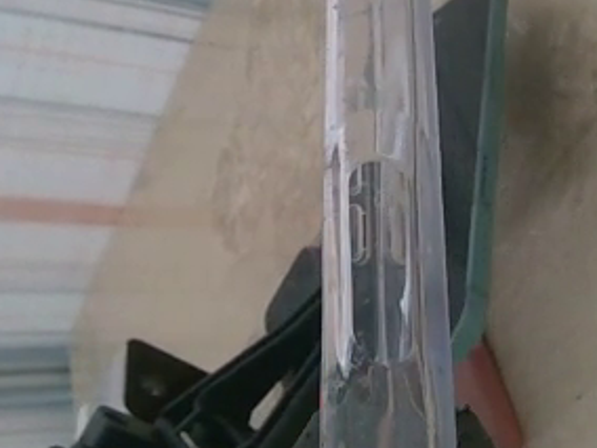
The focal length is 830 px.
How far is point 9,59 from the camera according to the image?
0.61 metres

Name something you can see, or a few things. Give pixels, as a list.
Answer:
- empty clear case (375, 49)

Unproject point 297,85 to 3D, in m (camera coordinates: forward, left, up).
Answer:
(0.456, 0.000, 0.077)

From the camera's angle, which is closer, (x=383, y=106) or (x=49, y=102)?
(x=383, y=106)

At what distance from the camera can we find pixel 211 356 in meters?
0.56

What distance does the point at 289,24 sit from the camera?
0.47 m

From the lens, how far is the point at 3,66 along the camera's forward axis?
610 mm

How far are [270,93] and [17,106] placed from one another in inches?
9.94

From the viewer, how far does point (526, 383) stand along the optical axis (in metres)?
0.28

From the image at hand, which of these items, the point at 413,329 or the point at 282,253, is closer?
the point at 413,329

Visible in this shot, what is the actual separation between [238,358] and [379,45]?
0.538 ft

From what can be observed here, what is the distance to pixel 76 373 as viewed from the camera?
92.7 cm

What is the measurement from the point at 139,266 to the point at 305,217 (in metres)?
0.32

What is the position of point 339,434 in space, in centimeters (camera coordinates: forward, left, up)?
(7.7, -0.4, -1.9)

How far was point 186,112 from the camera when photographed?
627 mm

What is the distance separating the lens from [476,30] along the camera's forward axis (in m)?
0.27

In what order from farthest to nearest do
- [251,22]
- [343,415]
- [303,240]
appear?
[251,22] → [303,240] → [343,415]

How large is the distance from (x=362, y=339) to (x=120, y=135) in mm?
645
